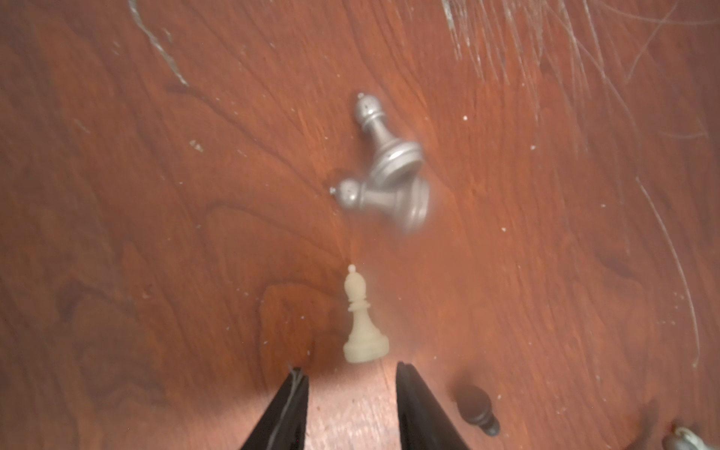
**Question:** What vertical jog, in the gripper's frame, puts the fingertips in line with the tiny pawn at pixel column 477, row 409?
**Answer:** 1.9 in down.

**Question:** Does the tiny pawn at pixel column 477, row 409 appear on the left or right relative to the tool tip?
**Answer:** Right.

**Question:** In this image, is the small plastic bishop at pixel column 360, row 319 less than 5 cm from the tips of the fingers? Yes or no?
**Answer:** Yes.

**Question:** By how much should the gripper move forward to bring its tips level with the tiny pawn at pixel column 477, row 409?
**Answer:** About 0.5 in.

